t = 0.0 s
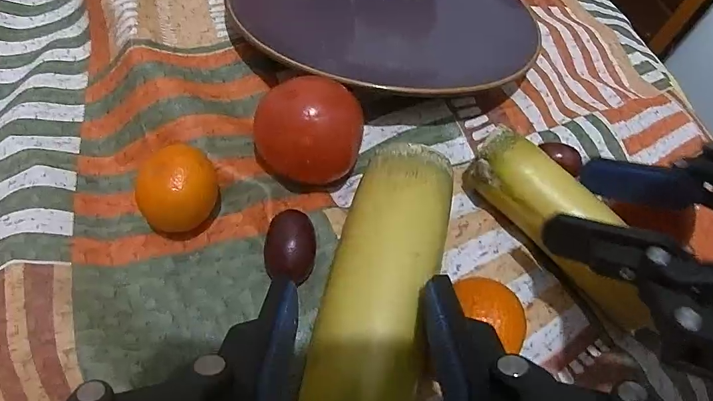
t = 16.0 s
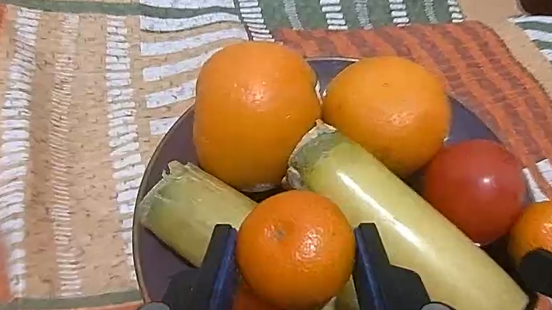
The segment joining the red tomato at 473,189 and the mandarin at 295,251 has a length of 0.091 metres.
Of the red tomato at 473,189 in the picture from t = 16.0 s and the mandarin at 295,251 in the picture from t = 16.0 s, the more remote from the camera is the red tomato.
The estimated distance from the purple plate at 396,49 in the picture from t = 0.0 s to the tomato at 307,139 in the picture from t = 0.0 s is 0.093 metres.
